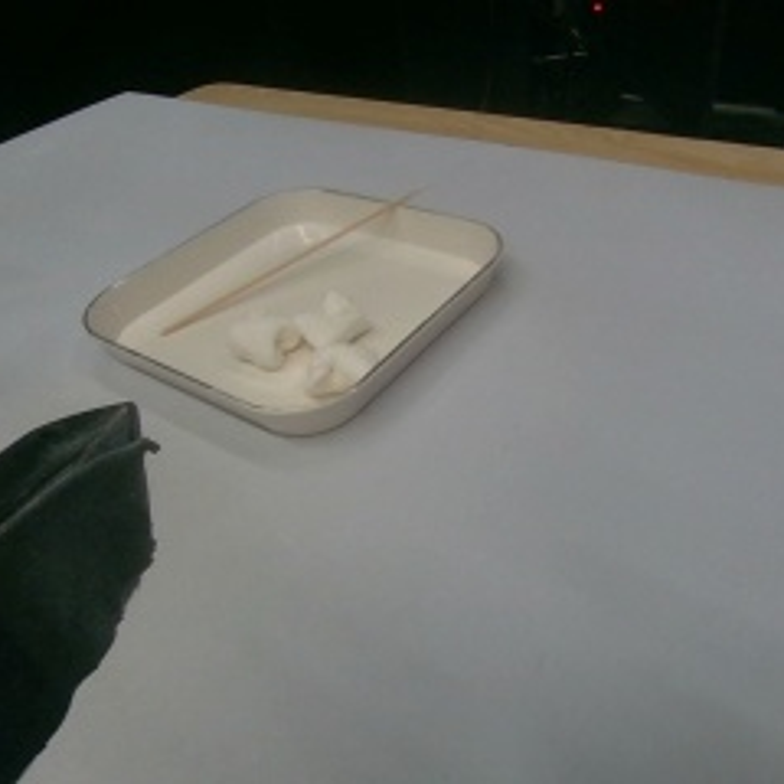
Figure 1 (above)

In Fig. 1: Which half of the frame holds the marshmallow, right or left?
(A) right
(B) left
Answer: B
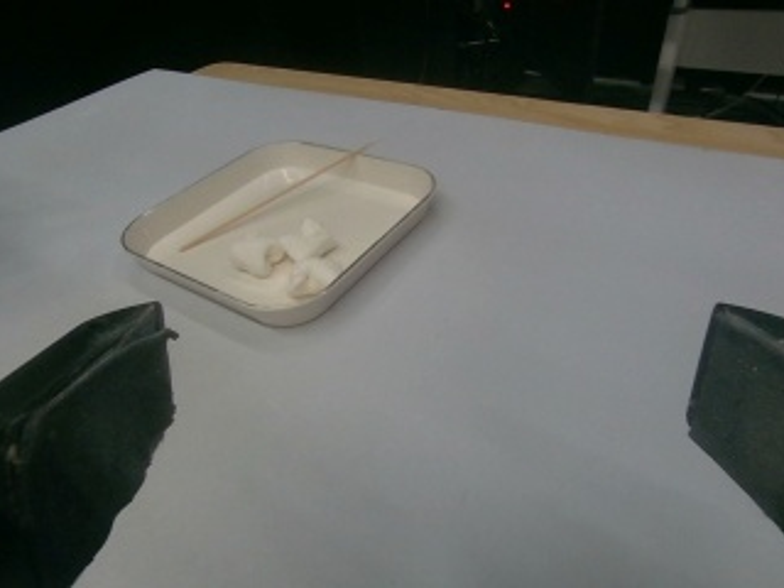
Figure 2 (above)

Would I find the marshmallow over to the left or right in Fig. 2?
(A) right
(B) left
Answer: B
